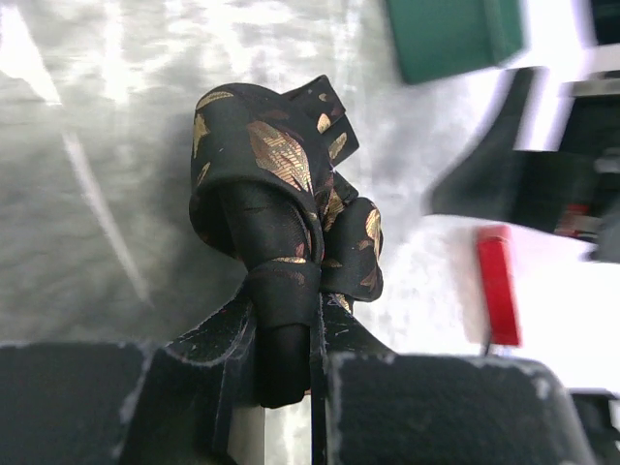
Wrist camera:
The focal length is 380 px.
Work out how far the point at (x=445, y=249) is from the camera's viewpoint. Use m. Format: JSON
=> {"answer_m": 0.426}
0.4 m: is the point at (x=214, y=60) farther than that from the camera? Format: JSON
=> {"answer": false}
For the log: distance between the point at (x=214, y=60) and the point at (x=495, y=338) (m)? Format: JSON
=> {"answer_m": 0.580}
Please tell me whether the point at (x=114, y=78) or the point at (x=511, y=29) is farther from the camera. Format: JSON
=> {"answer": "point at (x=511, y=29)"}
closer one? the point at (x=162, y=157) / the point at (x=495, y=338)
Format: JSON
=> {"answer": "point at (x=162, y=157)"}
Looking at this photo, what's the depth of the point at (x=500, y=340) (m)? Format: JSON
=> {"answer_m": 0.581}
